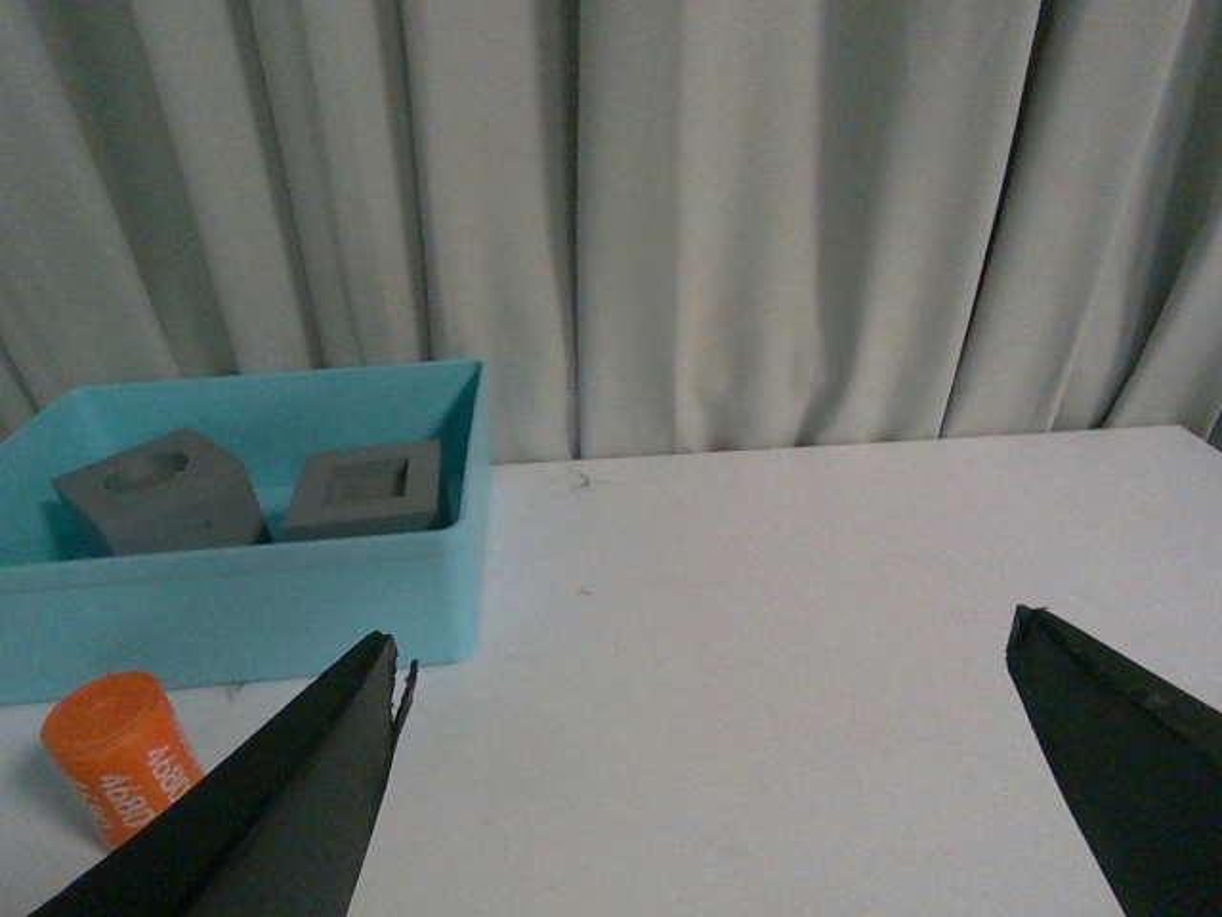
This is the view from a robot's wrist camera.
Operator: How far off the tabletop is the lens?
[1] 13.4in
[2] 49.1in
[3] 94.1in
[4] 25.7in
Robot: 1
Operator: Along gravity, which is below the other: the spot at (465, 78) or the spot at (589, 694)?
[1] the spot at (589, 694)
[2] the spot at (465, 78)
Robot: 1
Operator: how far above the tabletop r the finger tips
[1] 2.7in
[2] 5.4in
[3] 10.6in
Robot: 3
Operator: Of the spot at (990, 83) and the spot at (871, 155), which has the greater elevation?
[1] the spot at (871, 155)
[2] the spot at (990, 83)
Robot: 2
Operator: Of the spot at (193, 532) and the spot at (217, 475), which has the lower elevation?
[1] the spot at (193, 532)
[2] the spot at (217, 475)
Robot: 1
